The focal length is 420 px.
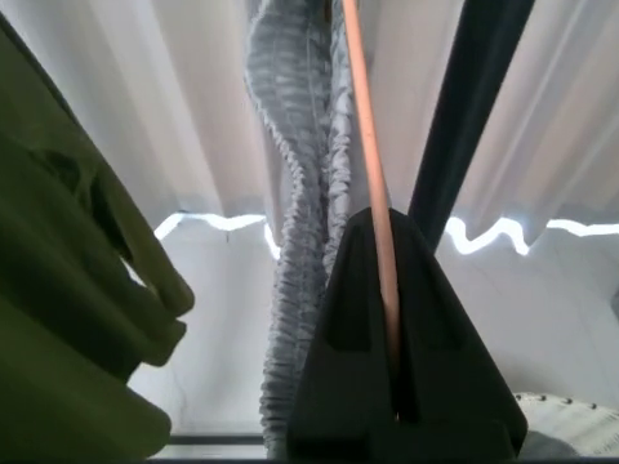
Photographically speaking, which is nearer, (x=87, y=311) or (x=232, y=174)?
(x=87, y=311)

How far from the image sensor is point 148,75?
95.1 centimetres

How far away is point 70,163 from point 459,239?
3.829ft

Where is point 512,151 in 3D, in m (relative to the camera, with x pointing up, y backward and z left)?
(0.204, -1.013, -0.515)

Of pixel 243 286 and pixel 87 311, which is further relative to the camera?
pixel 243 286

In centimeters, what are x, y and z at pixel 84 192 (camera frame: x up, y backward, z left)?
(3.8, -41.3, 21.3)

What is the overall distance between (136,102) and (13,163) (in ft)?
2.429

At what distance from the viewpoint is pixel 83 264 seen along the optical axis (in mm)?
429

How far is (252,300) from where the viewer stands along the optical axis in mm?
1195

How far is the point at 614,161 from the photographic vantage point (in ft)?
3.471

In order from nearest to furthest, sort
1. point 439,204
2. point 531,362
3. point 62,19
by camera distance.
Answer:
point 439,204
point 62,19
point 531,362

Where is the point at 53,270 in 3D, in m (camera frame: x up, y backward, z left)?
(-0.034, -0.389, 0.227)

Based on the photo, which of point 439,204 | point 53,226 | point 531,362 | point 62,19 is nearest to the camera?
point 439,204

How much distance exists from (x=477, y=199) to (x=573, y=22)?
535mm

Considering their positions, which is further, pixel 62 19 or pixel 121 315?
pixel 62 19

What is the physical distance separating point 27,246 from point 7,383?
4.42 inches

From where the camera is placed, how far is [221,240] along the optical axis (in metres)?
1.323

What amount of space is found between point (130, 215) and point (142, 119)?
68.2 centimetres

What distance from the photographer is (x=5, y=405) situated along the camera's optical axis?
1.172 ft

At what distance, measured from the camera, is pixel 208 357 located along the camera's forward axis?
1.104 meters

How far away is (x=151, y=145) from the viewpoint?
1.134 metres

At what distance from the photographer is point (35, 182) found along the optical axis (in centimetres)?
36.6

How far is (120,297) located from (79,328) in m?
0.055
